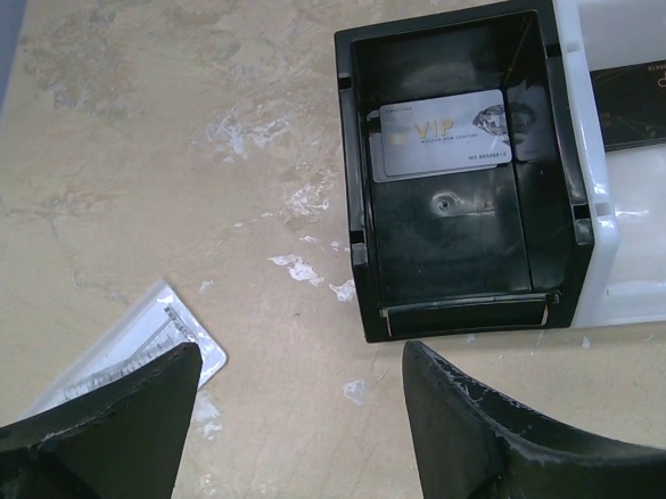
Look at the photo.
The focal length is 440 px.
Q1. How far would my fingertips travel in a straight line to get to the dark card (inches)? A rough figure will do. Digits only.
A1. 11

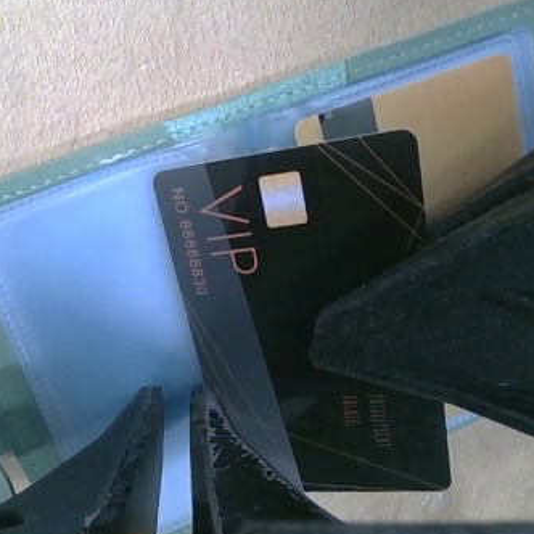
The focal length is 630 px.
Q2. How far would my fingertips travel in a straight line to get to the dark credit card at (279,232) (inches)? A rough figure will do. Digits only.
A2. 2

